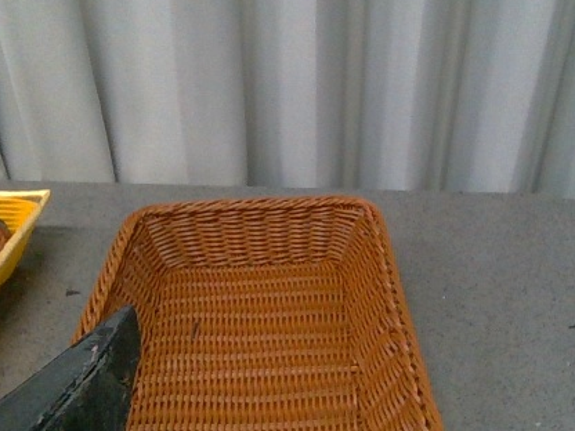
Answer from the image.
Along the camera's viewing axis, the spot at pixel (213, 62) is 635 mm out.
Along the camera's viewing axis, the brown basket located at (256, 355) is 455 mm out.
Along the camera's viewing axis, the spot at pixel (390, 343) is 405 mm out.
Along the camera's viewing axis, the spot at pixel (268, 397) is 419 mm out.
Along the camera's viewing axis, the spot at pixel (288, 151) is 710 mm out.
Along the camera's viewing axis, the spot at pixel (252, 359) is 451 mm out.
